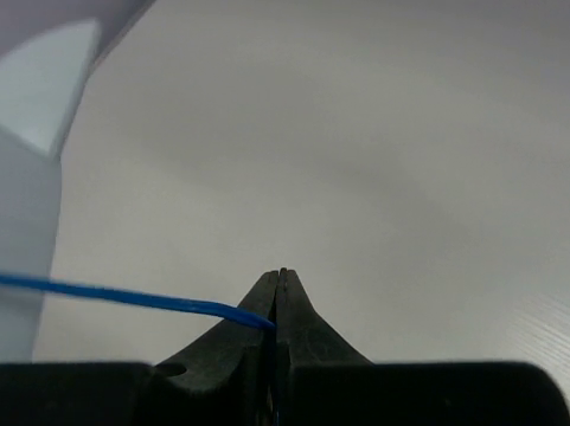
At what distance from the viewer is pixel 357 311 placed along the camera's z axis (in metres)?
0.370

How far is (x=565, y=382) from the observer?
30.1cm

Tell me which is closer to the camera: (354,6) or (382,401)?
(382,401)

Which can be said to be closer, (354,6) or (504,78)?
(504,78)

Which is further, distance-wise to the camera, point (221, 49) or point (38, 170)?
point (221, 49)

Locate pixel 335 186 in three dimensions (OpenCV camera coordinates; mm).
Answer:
(46, -24, 427)

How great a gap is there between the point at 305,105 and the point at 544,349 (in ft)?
1.007

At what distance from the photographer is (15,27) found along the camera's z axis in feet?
2.044

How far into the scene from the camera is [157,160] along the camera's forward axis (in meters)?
0.519

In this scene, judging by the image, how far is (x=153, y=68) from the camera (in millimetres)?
592

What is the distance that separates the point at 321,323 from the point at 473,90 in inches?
15.23

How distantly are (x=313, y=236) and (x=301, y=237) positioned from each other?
0.036ft

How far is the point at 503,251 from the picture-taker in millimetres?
352

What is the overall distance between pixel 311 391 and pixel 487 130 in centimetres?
41.6

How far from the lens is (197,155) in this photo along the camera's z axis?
50.1cm

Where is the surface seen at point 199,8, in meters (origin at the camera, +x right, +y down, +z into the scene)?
(-0.111, -0.266, 0.614)

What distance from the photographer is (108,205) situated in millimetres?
513
